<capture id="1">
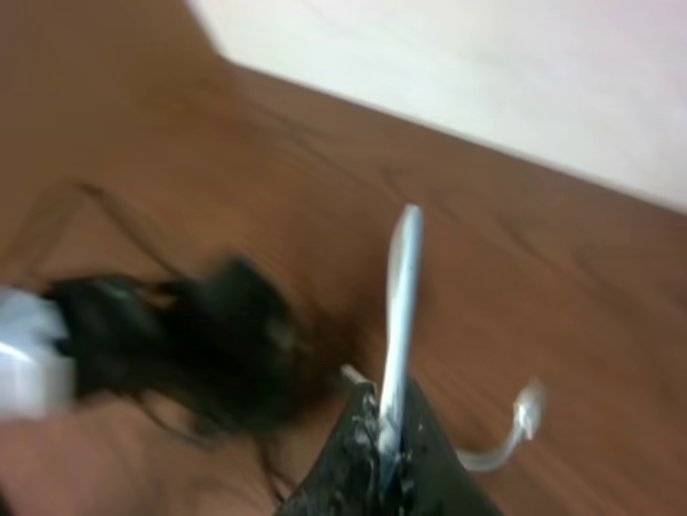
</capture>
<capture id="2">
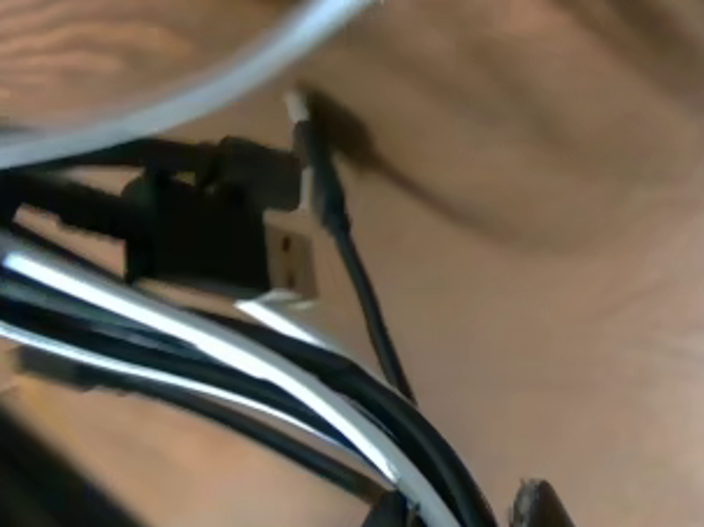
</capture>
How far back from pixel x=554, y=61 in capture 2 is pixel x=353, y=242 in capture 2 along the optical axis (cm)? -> 8.1 centimeters
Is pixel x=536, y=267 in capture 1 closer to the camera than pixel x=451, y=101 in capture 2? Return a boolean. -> false
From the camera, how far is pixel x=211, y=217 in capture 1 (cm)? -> 74.9 centimeters
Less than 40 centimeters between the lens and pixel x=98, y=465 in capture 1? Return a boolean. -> false
